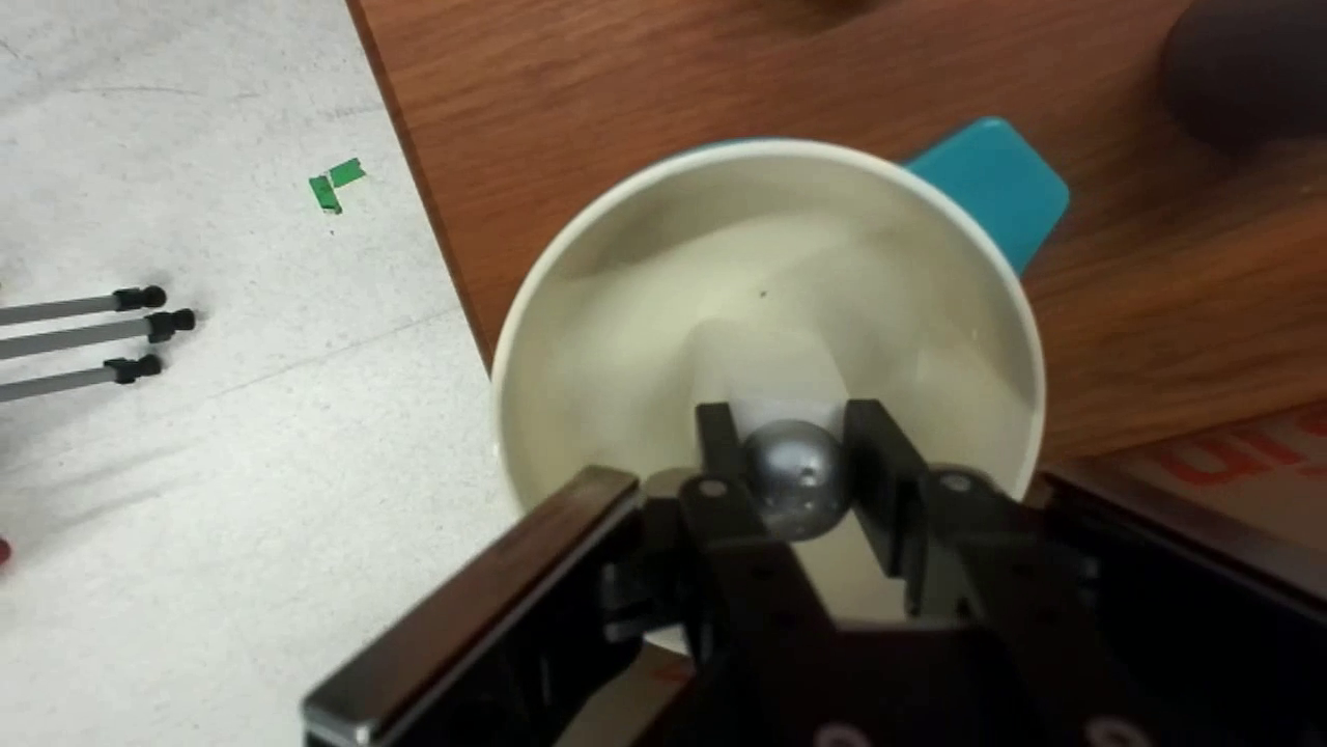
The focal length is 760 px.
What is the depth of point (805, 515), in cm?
12.1
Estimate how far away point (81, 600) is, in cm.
114.8
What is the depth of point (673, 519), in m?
0.120
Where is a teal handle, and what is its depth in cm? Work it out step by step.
Pixel: (983, 167)
Edge pixels: (949, 137), (1049, 233)
Size in the image = √((1049 − 949)² + (233 − 137)²) = 139 px
Actual size ≈ 3.1 cm
Distance = focal length × actual size / size in the image = 760 × 3.1 / 139 = 16.9 cm
